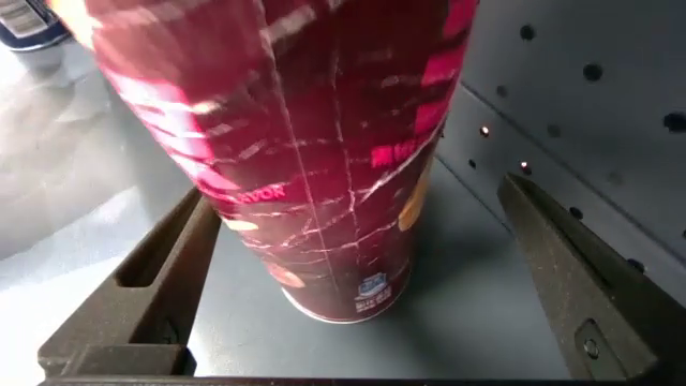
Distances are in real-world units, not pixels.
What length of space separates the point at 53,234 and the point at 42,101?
12.3cm

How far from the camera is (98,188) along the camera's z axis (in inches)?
8.51

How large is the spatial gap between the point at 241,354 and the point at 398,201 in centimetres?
12.2

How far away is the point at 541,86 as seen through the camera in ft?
0.402

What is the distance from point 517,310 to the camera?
161 millimetres

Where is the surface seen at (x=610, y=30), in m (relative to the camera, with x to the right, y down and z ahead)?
(0.073, -0.044, 0.095)

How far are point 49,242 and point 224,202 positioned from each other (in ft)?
0.627

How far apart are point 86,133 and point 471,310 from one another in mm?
267

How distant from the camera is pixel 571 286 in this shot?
84mm

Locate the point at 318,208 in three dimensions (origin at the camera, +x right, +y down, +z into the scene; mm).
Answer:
(-5, 3, 75)

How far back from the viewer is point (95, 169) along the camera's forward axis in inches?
8.80

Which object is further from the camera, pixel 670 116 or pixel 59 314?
pixel 59 314

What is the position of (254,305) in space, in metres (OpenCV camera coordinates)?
(-0.043, 0.056, 0.173)

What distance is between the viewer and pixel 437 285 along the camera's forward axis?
0.561ft

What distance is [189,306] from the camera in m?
0.090

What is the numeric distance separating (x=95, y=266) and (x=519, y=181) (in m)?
0.211

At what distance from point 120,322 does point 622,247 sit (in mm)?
155

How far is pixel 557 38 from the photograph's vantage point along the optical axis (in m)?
0.109

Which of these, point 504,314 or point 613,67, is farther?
point 504,314

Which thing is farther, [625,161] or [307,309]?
[307,309]

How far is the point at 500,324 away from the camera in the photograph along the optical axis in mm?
159

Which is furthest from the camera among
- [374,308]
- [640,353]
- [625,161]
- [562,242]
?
[374,308]

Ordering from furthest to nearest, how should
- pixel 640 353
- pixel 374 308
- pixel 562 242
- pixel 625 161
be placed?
pixel 374 308
pixel 625 161
pixel 562 242
pixel 640 353
